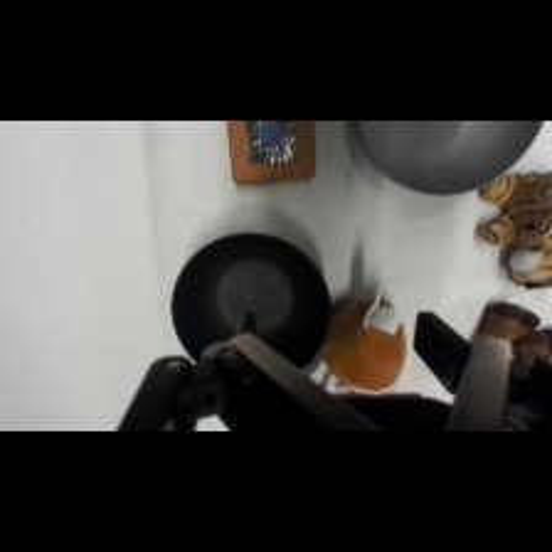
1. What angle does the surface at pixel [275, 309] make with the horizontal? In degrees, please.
1°.
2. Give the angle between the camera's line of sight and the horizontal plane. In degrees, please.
77°.
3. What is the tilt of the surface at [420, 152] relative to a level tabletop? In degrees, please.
5°.
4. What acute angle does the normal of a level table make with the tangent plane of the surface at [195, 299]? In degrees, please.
30°.
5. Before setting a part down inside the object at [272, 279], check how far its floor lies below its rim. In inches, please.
2.3 in.
